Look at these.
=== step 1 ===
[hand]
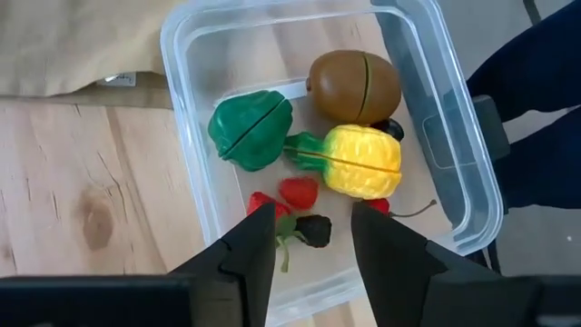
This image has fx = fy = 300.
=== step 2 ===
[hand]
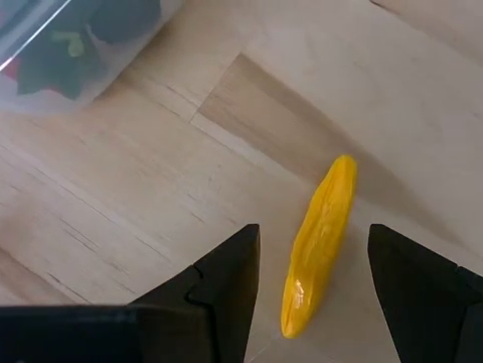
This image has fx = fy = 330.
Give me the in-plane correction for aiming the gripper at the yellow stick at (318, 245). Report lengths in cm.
0.1 centimeters to the left and 0.3 centimeters down
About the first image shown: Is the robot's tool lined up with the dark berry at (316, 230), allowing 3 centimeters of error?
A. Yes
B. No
B
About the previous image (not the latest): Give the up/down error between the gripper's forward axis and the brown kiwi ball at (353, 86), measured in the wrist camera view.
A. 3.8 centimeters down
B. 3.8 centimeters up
B
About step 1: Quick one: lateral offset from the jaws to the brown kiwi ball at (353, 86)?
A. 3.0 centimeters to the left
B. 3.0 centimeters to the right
B
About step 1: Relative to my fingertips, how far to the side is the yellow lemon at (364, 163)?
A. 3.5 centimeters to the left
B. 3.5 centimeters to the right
B
